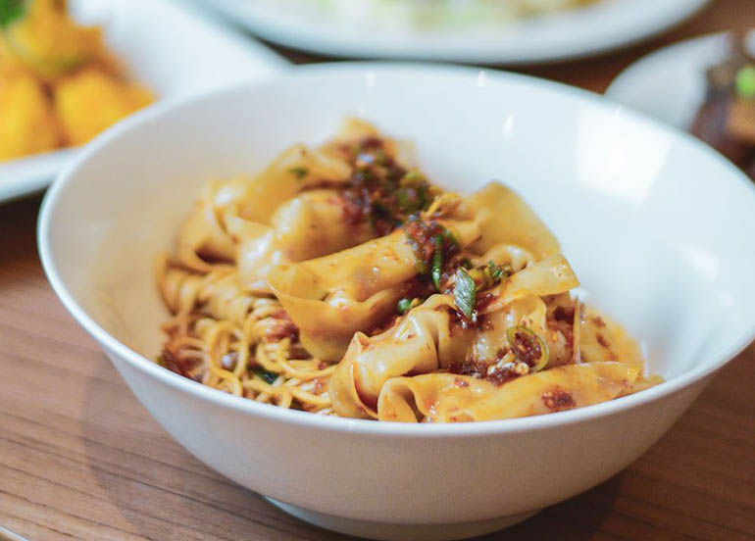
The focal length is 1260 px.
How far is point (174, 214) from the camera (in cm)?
45.1
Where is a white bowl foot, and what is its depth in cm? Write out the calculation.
Location: (399, 529)
Endpoints: (262, 496), (536, 512)
Size in the image = √((536 - 262)² + (512 - 496)²) = 274 px
Actual size ≈ 7.5 cm
Distance from the camera = focal length · actual size / size in the image = 1260 · 7.5 / 274 = 34.5 cm
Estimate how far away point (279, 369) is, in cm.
38.6
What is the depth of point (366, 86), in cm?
47.9
